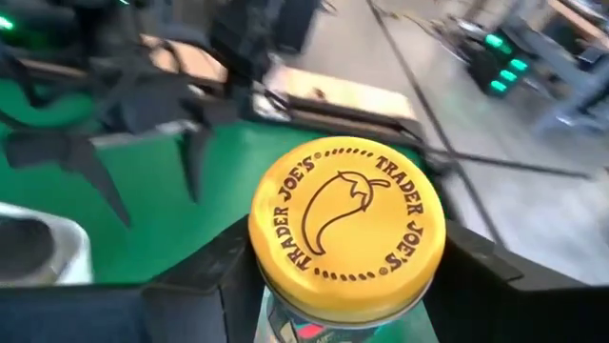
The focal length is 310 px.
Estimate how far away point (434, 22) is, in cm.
381.6
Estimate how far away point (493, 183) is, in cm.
211.4
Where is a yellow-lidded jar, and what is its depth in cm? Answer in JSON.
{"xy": [347, 228], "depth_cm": 7.5}
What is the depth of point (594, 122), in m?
2.841
